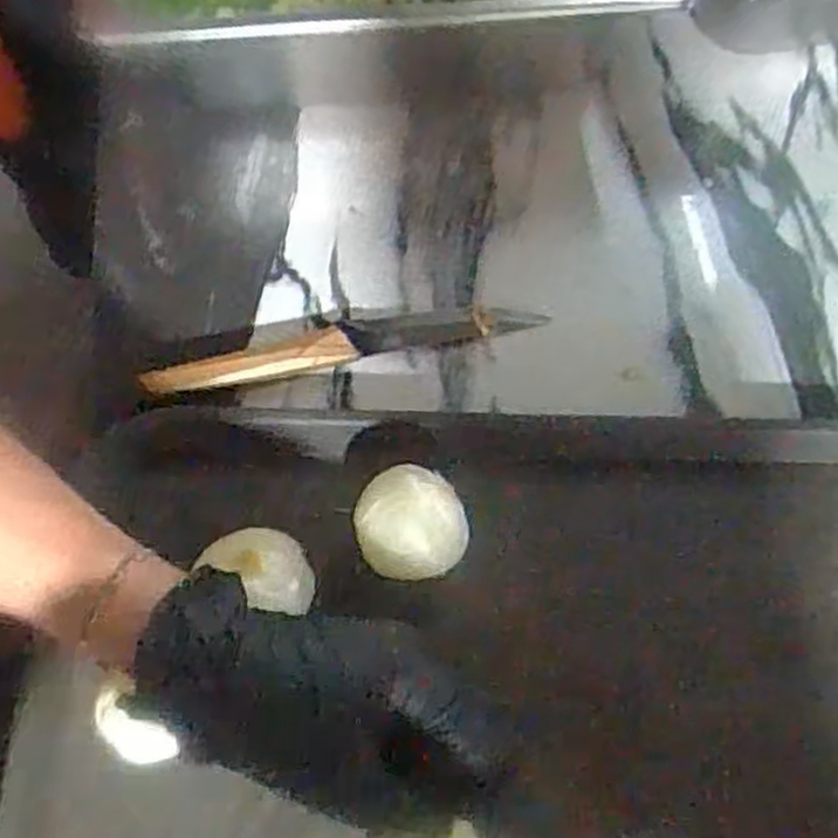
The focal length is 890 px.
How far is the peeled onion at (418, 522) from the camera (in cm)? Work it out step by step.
Edge pixels: (352, 520), (468, 521)
Real size across the view ~ 5.5 cm
Size in the image = sqrt((468 - 352)**2 + (521 - 520)**2) = 116 px
Distance = focal length * real size / size in the image = 890 * 5.5 / 116 = 42.2 cm
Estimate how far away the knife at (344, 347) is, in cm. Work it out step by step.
Edge pixels: (146, 391), (547, 316)
Real size across the view ~ 21.8 cm
Size in the image = sqrt((547 - 146)**2 + (391 - 316)**2) = 408 px
Distance = focal length * real size / size in the image = 890 * 21.8 / 408 = 47.6 cm
